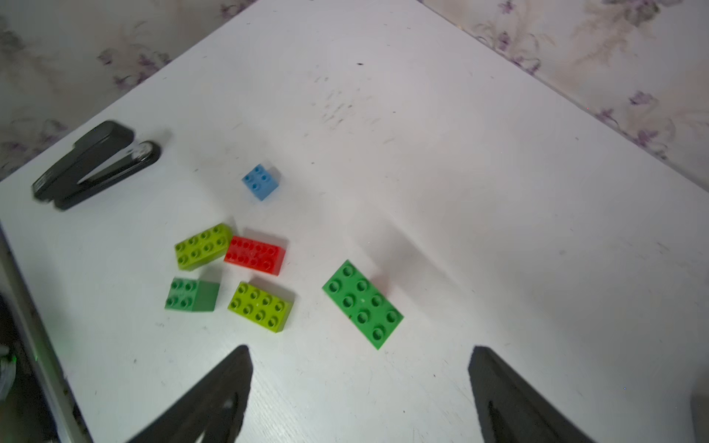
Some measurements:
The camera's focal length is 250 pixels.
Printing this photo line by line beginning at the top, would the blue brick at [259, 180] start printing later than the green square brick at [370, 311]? no
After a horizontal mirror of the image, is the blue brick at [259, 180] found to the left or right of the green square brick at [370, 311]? right
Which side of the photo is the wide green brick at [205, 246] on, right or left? left
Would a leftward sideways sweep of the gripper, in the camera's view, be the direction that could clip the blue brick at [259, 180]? yes
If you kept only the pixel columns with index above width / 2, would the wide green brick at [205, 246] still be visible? no
